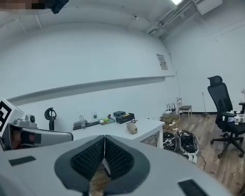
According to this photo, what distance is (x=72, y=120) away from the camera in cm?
117.5

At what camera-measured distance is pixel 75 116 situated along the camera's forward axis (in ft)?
3.963

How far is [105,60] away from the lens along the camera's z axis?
1.437m

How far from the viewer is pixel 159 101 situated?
224.9cm

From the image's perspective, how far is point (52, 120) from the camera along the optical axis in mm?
739

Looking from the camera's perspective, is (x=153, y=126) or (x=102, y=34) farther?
(x=102, y=34)

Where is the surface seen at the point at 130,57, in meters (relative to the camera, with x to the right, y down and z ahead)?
(0.206, -0.950, 1.732)

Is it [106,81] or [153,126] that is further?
[106,81]

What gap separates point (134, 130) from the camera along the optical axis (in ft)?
2.295

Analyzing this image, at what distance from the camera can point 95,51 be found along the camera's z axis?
4.417 feet

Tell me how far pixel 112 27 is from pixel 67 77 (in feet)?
5.731

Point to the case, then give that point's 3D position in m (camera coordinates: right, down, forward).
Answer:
(133,128), at (0.106, 0.280, 0.709)

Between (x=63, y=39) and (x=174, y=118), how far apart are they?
3.311 meters

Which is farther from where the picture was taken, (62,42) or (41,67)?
(62,42)

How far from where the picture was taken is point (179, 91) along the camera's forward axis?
8.721 feet

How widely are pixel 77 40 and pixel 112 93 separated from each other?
1329 millimetres

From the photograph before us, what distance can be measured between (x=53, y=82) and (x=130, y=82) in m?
1.581

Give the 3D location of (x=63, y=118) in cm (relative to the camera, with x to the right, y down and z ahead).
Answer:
(-102.2, 37.2, 110.2)
